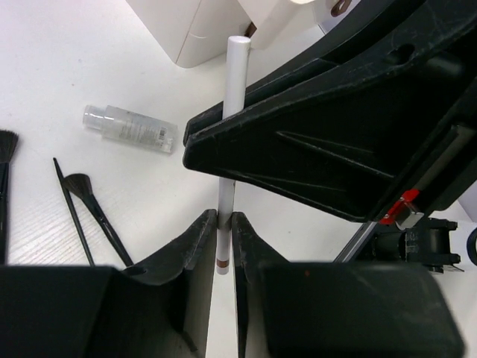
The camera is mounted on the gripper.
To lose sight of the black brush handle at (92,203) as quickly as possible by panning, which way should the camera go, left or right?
right

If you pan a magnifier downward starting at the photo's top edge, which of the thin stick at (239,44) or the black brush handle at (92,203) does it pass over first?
the thin stick

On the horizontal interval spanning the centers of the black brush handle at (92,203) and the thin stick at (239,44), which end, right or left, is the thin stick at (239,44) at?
right

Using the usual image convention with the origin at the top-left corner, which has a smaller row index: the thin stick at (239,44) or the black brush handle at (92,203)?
the thin stick

